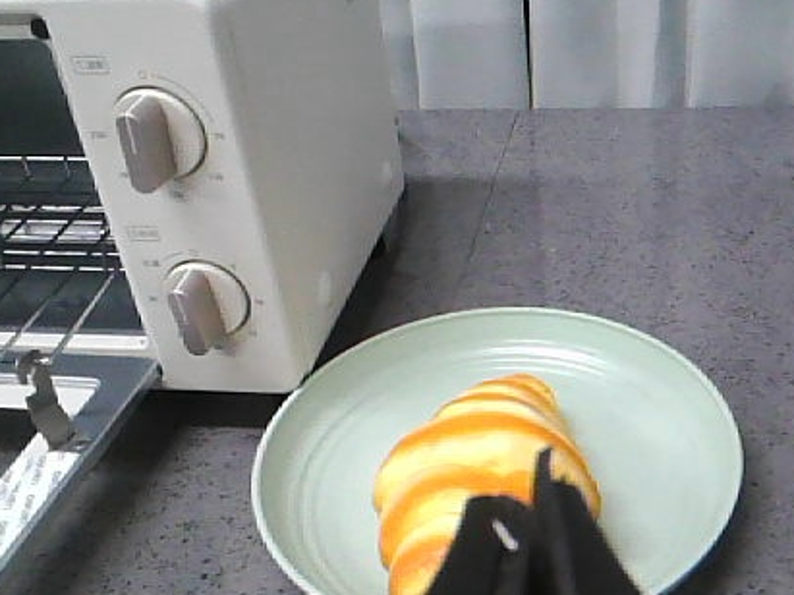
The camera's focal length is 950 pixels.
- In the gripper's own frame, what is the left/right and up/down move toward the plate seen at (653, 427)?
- 0.059 meters to the right, 0.126 meters down
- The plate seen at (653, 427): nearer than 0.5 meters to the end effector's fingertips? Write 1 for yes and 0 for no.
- 1
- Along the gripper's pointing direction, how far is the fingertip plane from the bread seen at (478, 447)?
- 0.194 meters
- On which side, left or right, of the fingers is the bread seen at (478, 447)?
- left
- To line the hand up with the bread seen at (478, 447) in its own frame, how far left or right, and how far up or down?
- 0.015 meters to the left, 0.092 meters down
